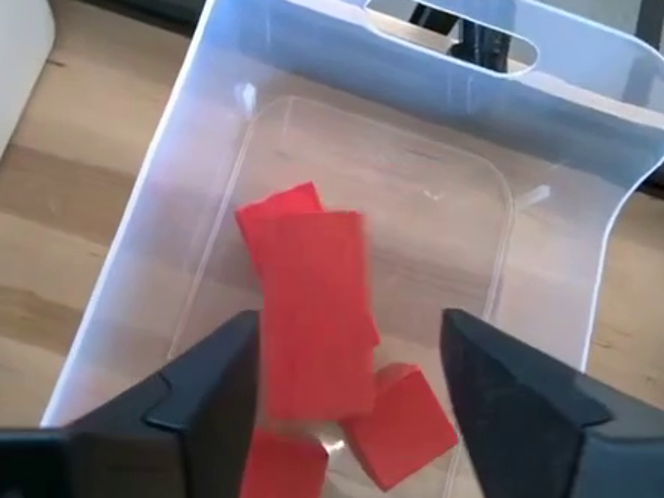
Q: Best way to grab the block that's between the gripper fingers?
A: Close gently on its long sides
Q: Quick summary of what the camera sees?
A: A two-fingered gripper is over a translucent plastic bin with several red blocks in it, on a wooden surface.
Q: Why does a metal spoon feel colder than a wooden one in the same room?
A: Metal conducts heat away from your hand faster than wood does.
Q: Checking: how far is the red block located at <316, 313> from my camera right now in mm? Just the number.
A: 134
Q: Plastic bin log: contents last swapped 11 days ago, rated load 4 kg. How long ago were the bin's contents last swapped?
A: They were last swapped 11 days ago.
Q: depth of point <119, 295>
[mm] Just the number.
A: 189
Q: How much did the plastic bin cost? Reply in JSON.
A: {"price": null, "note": "can't tell from the photo"}
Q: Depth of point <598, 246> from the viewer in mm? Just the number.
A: 226
